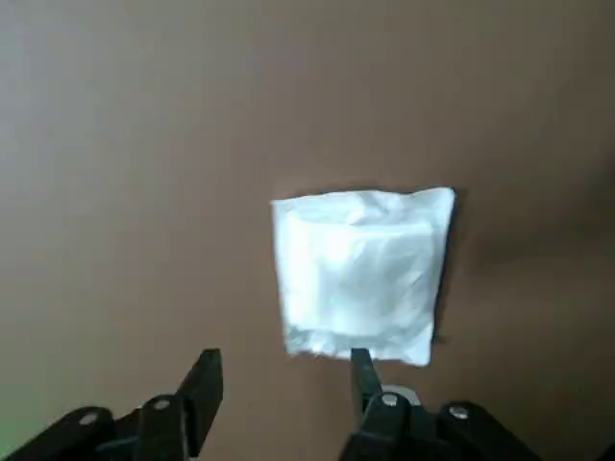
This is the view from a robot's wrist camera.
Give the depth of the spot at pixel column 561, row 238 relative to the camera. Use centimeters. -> 19.8
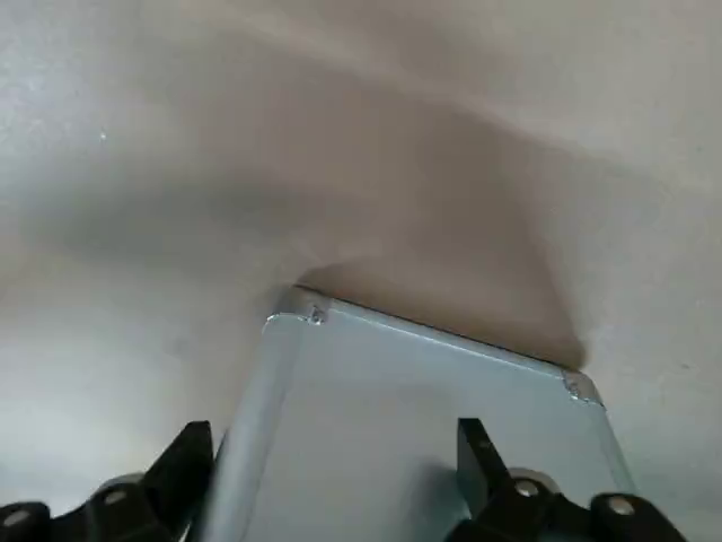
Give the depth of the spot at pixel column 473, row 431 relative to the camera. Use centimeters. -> 12.7
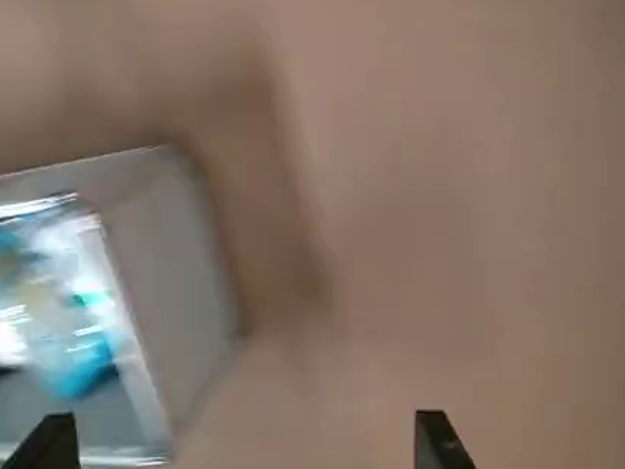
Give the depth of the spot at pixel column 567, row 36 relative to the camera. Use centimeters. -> 29.7
